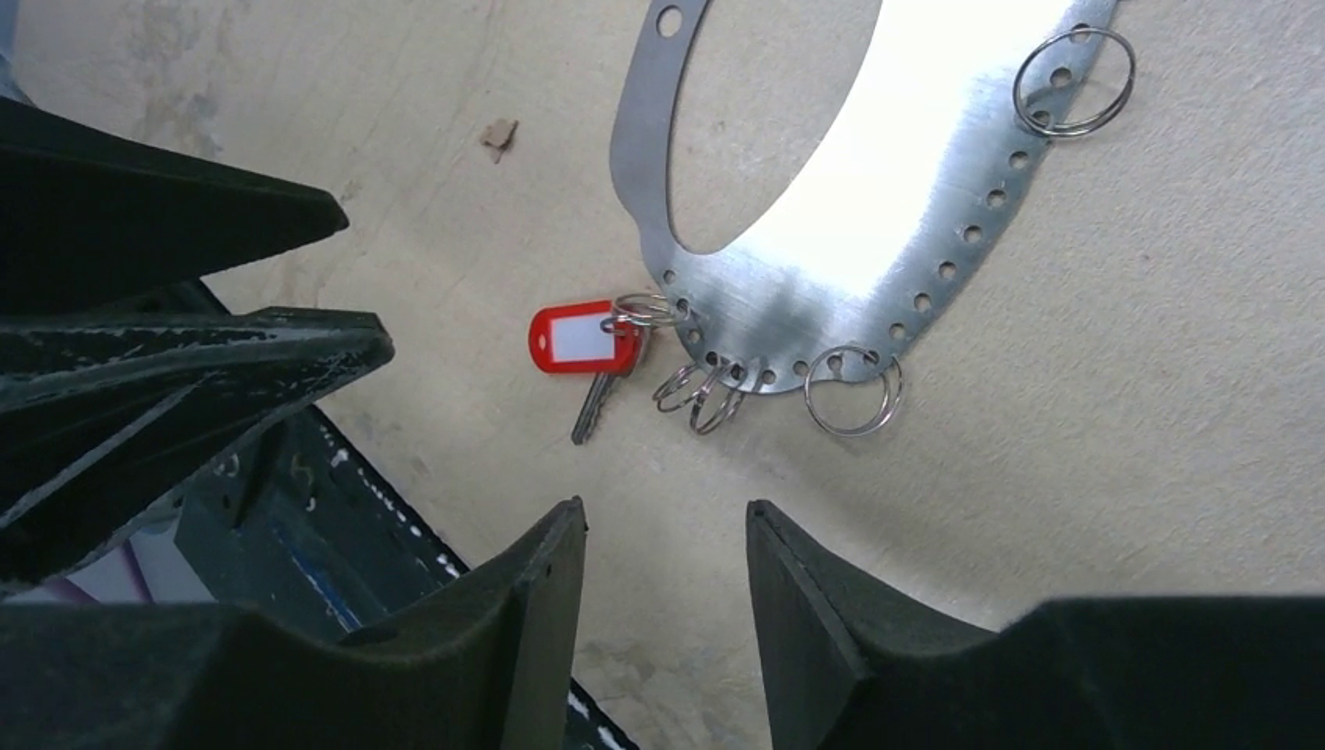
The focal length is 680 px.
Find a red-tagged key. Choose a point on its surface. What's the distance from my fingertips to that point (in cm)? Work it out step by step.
Where the fingertips would meet: at (663, 550), depth ≈ 14.6 cm
Red-tagged key: at (572, 347), depth ≈ 22.0 cm
Ahead = object depth - fingertip depth = 22.0 - 14.6 = 7.4 cm
Right of the fingertips ≈ -3.1 cm
Down from the fingertips ≈ -4.7 cm
Distance = √(ahead² + right² + down²) = √(7.4² + (-3.1)² + (-4.7)²) = 9.3 cm
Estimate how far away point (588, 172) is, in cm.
21.9
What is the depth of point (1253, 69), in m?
0.14
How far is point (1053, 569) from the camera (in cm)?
16.1
